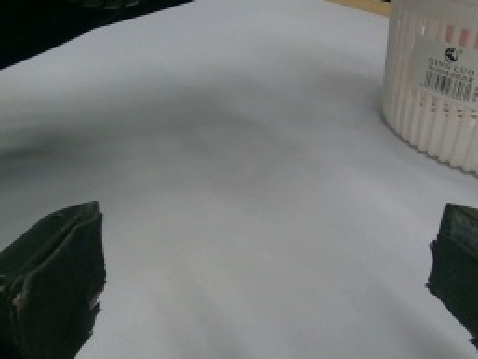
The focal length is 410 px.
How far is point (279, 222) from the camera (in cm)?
22.7
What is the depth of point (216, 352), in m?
0.172
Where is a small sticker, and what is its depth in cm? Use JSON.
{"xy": [454, 71], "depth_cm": 21.1}
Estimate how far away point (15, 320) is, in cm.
6.2
